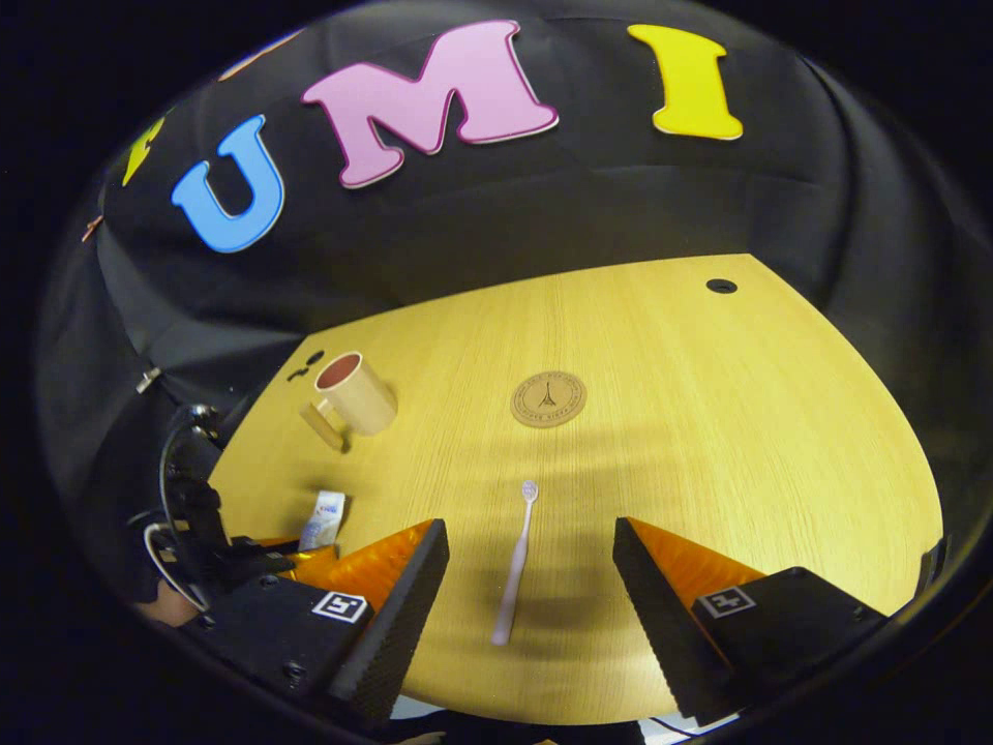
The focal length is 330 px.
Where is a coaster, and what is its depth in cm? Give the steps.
Pixel: (547, 398)
Opposite edges: (511, 399), (585, 399)
Size in the image = 585 - 511 = 74 px
Actual size ≈ 8.9 cm
Depth = focal length · actual size / size in the image = 330 · 8.9 / 74 = 39.7 cm
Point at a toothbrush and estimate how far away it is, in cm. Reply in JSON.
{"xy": [516, 564], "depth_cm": 24.4}
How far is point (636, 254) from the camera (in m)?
0.551
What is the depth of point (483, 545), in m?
0.267
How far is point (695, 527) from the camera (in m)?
0.229
